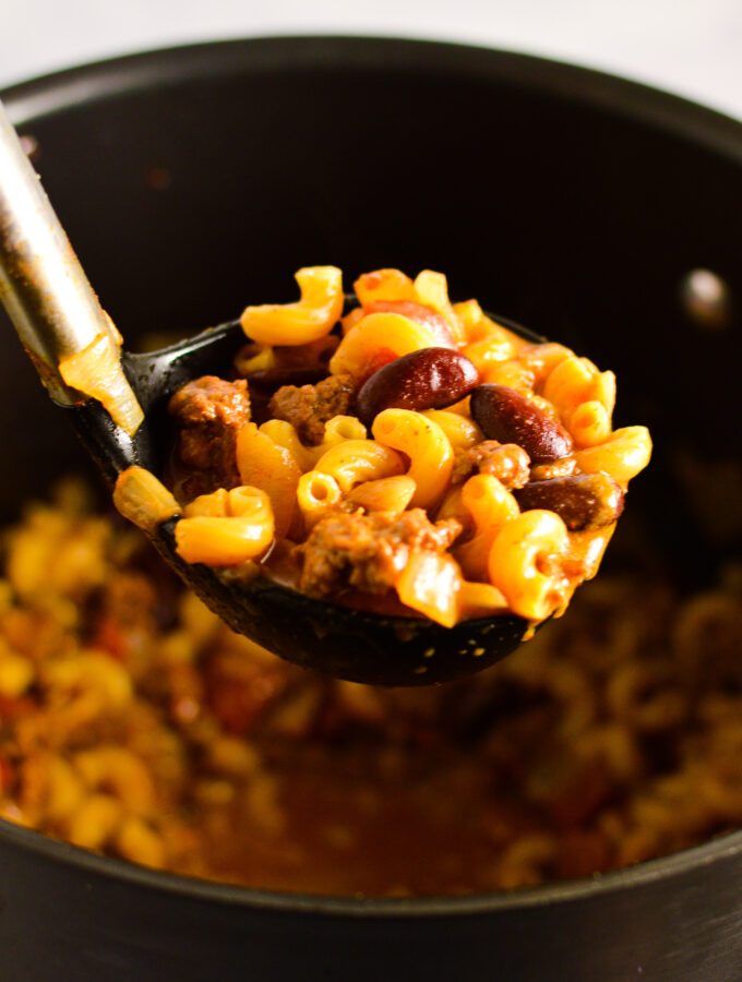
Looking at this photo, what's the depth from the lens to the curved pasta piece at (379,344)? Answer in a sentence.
The curved pasta piece at (379,344) sits about 10.8 inches away.

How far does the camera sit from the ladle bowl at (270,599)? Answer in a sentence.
Its depth is about 10.0 inches.

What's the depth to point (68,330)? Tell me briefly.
10.1 inches from the camera.

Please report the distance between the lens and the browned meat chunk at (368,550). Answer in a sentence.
It's about 9.5 inches away.

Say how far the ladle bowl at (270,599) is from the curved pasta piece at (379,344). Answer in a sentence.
It comes to 2.1 inches.

